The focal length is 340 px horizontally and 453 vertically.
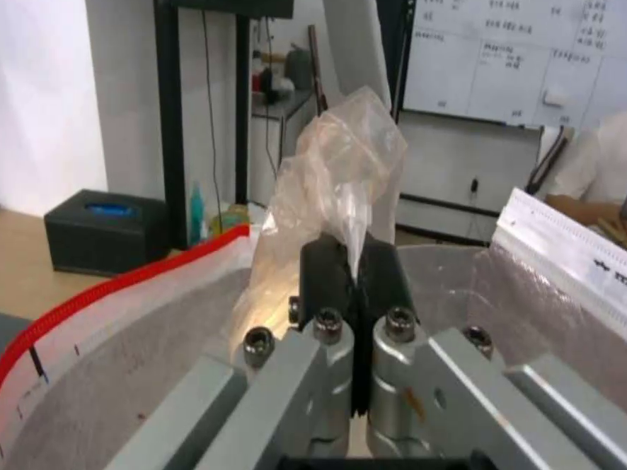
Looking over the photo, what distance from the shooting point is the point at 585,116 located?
7.501ft

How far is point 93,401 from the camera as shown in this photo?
200mm

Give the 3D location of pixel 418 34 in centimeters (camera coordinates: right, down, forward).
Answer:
(72.5, -102.9, 234.0)

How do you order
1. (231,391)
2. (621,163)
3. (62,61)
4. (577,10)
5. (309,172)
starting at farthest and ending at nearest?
(577,10), (621,163), (62,61), (309,172), (231,391)

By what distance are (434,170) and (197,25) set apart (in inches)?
89.64

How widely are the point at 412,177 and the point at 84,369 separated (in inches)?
113.71

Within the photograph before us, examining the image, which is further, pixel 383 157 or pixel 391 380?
pixel 383 157

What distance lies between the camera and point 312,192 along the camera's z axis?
0.130 meters

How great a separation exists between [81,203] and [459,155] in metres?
2.696

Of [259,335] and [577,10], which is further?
[577,10]

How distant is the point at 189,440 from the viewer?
0.063 metres

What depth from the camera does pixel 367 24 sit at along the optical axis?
137.1cm

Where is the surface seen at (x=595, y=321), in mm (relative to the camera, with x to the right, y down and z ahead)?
(154, 35, 185)

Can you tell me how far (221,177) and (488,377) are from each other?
1.357 meters

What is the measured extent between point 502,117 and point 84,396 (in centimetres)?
271.5

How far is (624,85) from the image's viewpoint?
7.182 ft

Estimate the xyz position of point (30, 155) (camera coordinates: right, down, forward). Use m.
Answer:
(-0.680, -0.143, 0.818)

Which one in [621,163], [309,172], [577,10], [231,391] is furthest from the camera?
[577,10]

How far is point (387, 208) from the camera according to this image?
14.2 cm

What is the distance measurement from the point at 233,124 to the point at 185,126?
1.168 feet

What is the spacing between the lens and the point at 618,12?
6.805 feet

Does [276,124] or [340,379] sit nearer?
[340,379]

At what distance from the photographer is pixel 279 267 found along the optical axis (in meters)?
0.139
